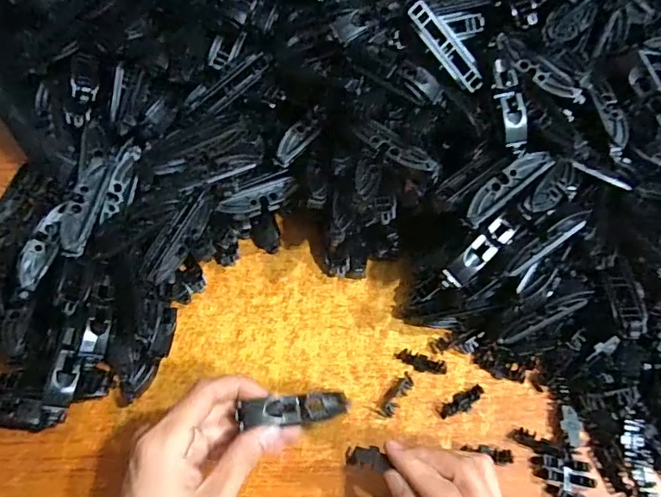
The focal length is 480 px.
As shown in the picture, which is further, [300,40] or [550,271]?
[300,40]

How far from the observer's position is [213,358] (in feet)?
1.177

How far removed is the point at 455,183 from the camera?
34.7 centimetres

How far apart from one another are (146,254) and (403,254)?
0.204 m

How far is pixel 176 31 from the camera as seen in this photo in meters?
0.365

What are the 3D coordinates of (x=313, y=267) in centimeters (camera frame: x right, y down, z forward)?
(-1.5, 1.6, 40.5)

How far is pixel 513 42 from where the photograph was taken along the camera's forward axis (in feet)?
1.219

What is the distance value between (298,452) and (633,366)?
0.769 ft

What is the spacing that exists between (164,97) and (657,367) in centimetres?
39.6

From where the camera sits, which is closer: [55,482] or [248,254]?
[55,482]

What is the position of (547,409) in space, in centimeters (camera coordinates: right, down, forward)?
(15.2, 11.3, 33.8)

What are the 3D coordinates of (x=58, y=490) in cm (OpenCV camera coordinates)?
(-17.6, 15.6, 31.0)

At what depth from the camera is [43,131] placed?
384 mm

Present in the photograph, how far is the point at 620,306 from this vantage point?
0.325 m

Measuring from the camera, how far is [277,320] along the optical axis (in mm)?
377

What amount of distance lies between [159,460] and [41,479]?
0.134 m

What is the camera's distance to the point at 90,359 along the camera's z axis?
1.038 feet

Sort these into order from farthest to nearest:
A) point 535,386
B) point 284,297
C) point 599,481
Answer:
point 284,297, point 535,386, point 599,481

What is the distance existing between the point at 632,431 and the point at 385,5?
0.347 meters

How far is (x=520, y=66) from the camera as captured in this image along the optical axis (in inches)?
14.28

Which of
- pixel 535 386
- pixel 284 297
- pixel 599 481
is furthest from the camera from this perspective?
pixel 284 297

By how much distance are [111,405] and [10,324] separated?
0.294ft
